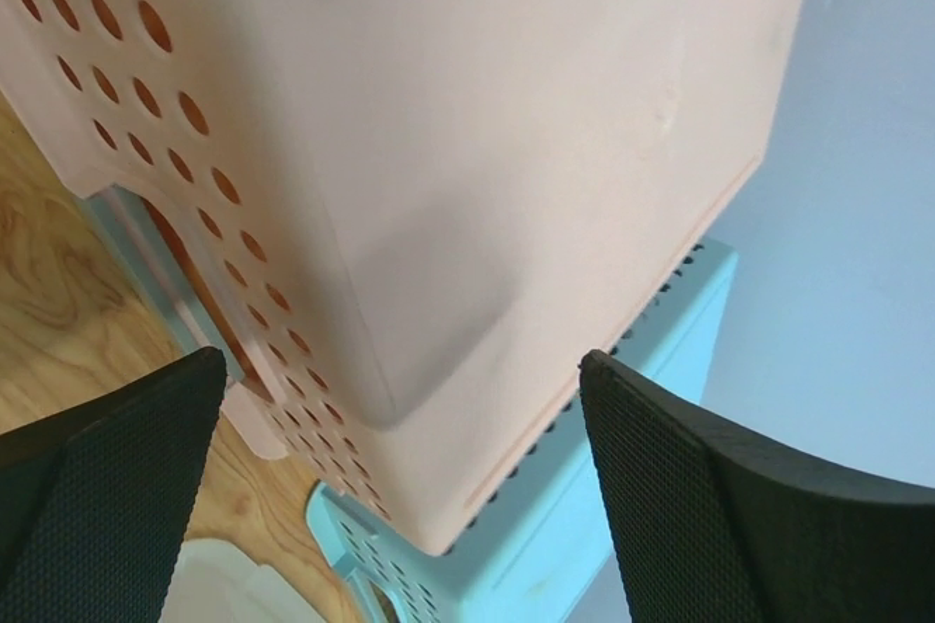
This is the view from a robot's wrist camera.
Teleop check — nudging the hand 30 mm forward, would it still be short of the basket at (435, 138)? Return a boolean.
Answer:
false
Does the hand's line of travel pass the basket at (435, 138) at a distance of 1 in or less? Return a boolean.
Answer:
false
